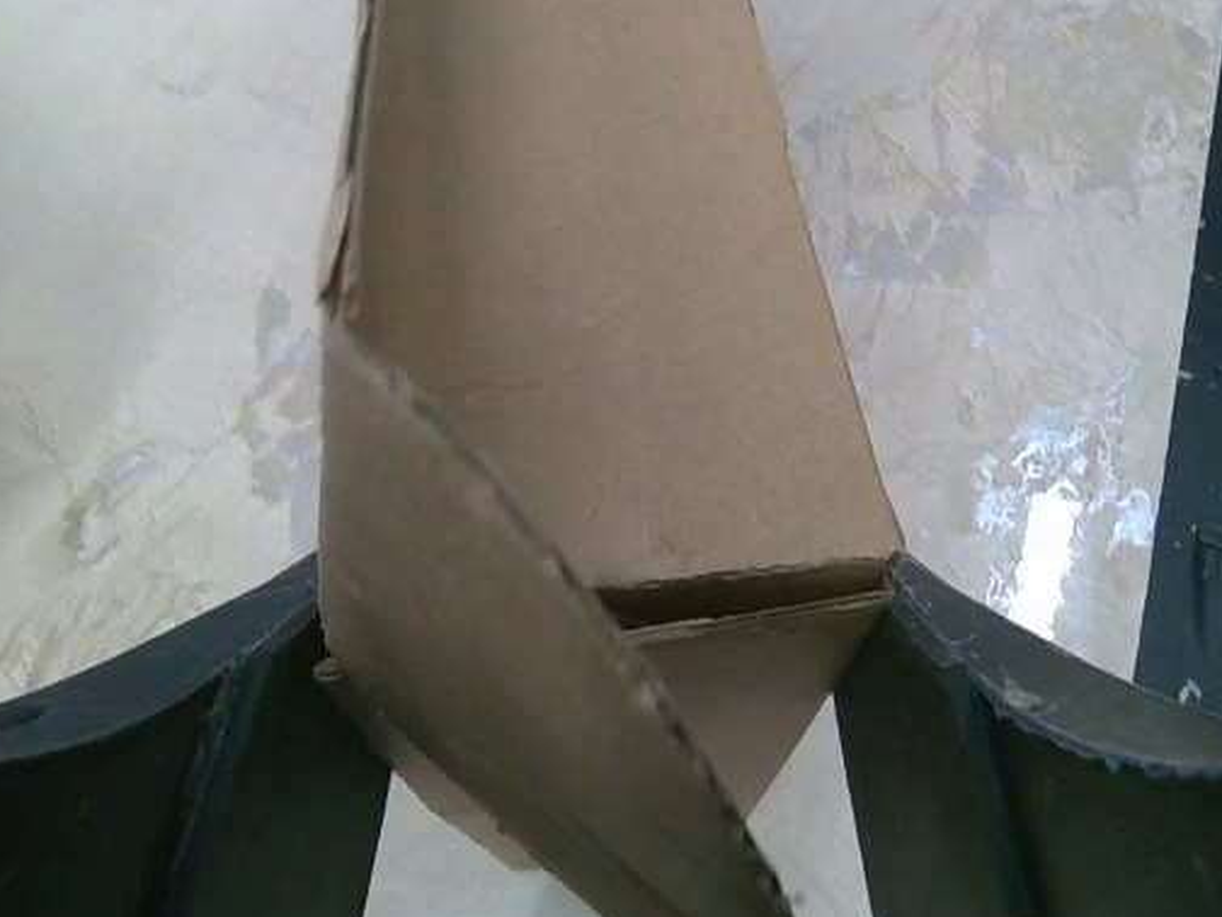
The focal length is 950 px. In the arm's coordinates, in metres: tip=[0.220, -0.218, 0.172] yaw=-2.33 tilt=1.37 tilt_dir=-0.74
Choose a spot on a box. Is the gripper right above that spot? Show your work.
Box: pixel (607, 525)
Going straight down, the gripper lands at: (622, 530)
Offset right in the image ≈ 0.004 m
Offset up in the image ≈ -0.016 m
Image right, in the arm's axes = (cos(yaw), sin(yaw)) = (cos(-2.33), sin(-2.33)) = (-0.688, -0.725)
Image up, in the arm's axes = (-sin(yaw), cos(yaw)) = (0.725, -0.688)
Move = offset right × image right + offset up × image up = 0.004 × (-0.688, -0.725) + (-0.016) × (0.725, -0.688) = (-0.014, 0.008) m
Goal = tip + move = (0.220, -0.218) + (-0.014, 0.008) = (0.206, -0.210) m
Length of the move = √((-0.014)² + 0.008²) = 0.016 m
Lined up (within 0.02 m)? 0.016 < 0.02, so yes
